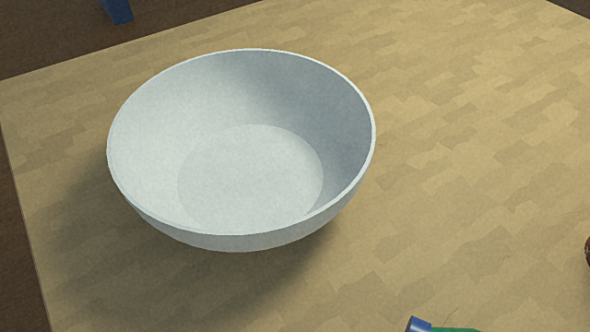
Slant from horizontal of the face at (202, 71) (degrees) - 82°
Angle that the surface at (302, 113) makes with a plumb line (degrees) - 43°
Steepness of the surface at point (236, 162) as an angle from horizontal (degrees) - 0°
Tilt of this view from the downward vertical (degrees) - 41°
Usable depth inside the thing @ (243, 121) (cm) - 6.9 cm
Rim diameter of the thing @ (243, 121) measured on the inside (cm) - 21.6 cm
